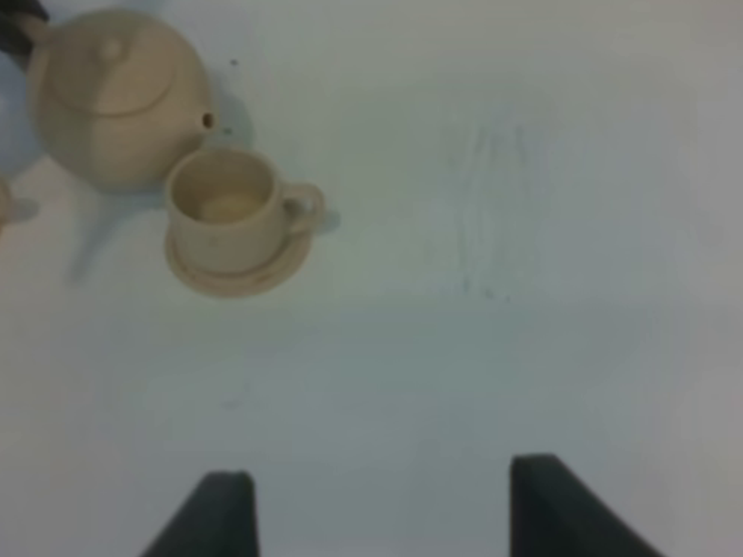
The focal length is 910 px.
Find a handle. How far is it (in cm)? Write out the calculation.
Location: (307, 196)
Edge pixels: (302, 183), (310, 231)
Apparent size = √((310 − 302)² + (231 − 183)²) = 49 px
True size ≈ 2.6 cm
Depth = focal length × true size ÷ apparent size = 910 × 2.6 ÷ 49 = 48.3 cm
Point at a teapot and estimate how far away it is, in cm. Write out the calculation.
Location: (120, 108)
Edge pixels: (111, 10), (128, 189)
Apparent size = √((128 − 111)² + (189 − 10)²) = 180 px
True size ≈ 8.9 cm
Depth = focal length × true size ÷ apparent size = 910 × 8.9 ÷ 180 = 45.0 cm
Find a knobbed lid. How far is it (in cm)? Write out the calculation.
Location: (109, 58)
Edge pixels: (51, 59), (175, 65)
Apparent size = √((175 − 51)² + (65 − 59)²) = 124 px
True size ≈ 5.9 cm
Depth = focal length × true size ÷ apparent size = 910 × 5.9 ÷ 124 = 43.3 cm
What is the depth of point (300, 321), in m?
0.448
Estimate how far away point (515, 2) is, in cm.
59.6
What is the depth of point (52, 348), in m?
0.446
